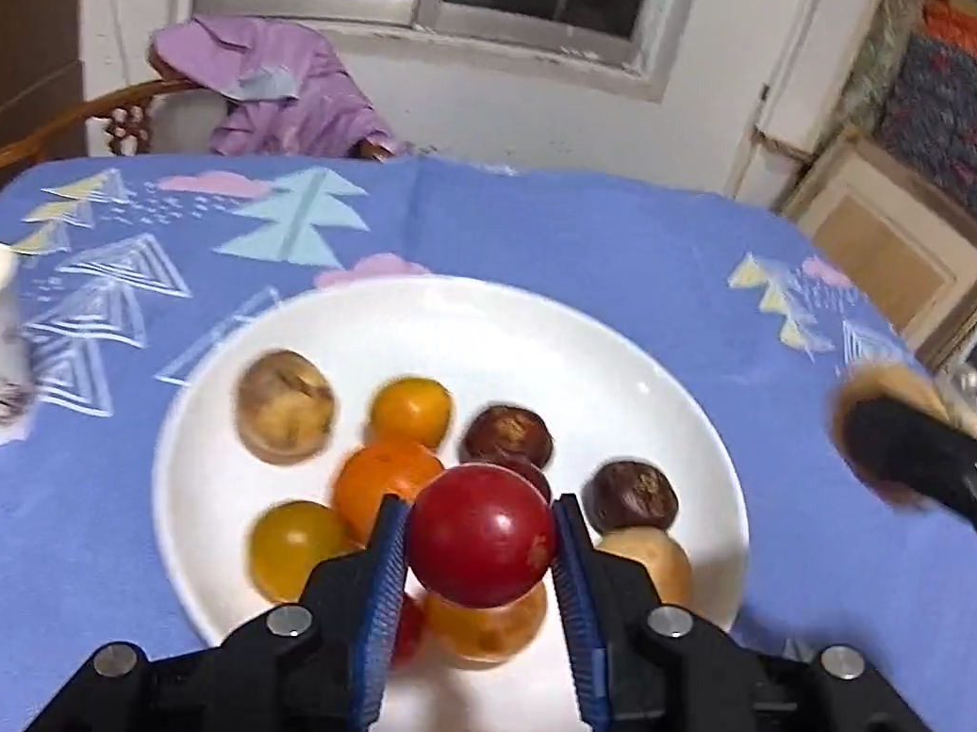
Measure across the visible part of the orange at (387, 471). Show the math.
Real span: about 4.0 cm
Opposite edges: (340, 516), (417, 444)
Span in the image = sqrt((417 - 340)^2 + (516 - 444)^2) = 105 px
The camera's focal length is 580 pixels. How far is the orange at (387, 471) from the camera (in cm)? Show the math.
Distance from the camera = focal length * real span / span in the image = 580 * 4.0 / 105 = 22.1 cm
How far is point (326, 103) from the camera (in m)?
0.856
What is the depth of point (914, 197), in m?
1.023
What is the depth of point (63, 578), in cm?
18.5
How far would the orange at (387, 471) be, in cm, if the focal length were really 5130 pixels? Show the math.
Distance from the camera = focal length * real span / span in the image = 5130 * 4.0 / 105 = 195.4 cm
